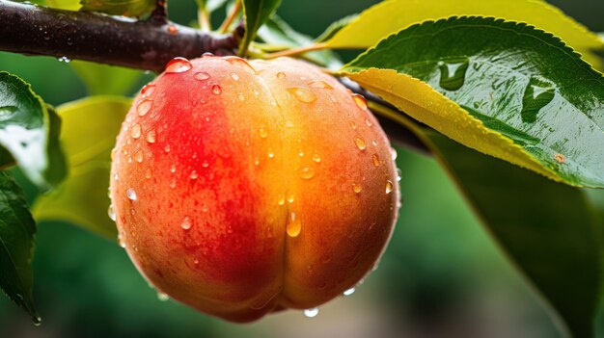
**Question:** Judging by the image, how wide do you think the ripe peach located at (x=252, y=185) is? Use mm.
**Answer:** Looks like 66 mm.

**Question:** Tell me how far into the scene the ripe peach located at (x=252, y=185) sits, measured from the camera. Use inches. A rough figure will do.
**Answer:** The depth is 10 in.

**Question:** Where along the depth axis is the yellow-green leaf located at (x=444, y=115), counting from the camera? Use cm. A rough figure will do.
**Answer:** It's about 25 cm away.

